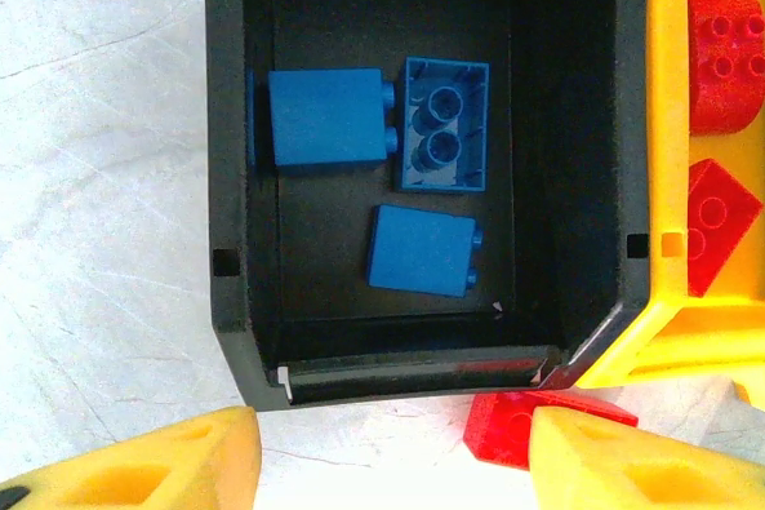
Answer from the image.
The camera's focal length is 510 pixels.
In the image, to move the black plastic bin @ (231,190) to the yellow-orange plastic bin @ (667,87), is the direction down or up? up
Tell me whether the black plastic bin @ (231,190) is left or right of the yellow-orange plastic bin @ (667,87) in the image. left
